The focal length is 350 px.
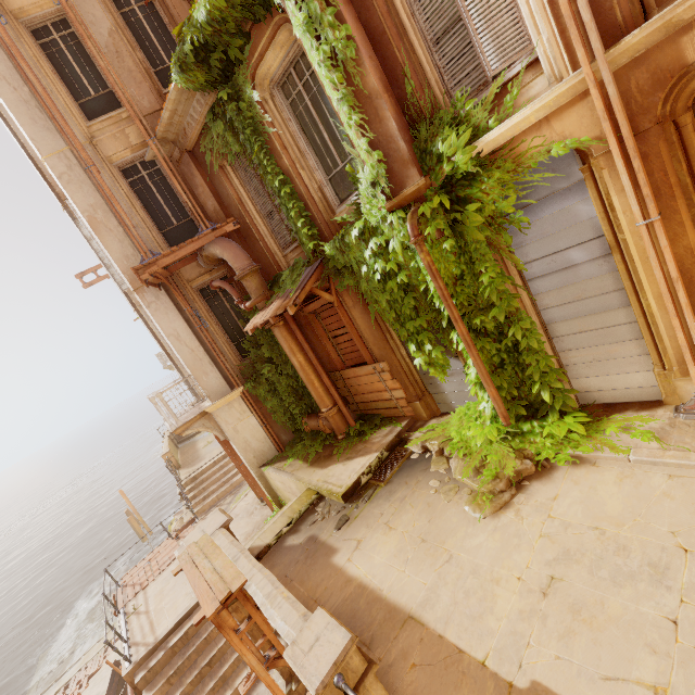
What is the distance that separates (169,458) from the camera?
1928 cm

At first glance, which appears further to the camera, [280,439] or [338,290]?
[280,439]

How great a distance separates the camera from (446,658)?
12.4 ft

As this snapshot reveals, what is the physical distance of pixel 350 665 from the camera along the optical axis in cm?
327

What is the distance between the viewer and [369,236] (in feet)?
21.4

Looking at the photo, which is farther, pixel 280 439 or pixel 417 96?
pixel 280 439

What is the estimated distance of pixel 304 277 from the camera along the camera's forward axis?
763cm

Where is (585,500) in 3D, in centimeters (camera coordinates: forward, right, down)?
(458, 314, 201)

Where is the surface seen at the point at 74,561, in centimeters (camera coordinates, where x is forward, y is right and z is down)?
(3969, -3119, 2449)

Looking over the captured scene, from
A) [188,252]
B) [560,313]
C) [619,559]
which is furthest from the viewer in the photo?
[188,252]

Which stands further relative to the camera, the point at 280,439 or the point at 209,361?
the point at 280,439

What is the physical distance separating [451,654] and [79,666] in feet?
93.0

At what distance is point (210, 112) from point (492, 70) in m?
6.11

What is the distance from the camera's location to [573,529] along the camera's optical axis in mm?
4320

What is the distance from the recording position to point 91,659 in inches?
790

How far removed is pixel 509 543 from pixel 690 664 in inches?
73.1

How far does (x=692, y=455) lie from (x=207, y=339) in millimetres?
10528

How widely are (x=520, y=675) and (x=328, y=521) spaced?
164 inches

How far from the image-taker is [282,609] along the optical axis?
4031mm

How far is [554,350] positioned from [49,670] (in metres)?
34.3

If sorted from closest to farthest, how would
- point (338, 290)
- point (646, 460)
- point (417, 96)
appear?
point (646, 460)
point (417, 96)
point (338, 290)

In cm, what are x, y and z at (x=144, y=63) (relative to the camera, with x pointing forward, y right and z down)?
(964, -562, -788)

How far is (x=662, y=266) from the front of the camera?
14.3ft
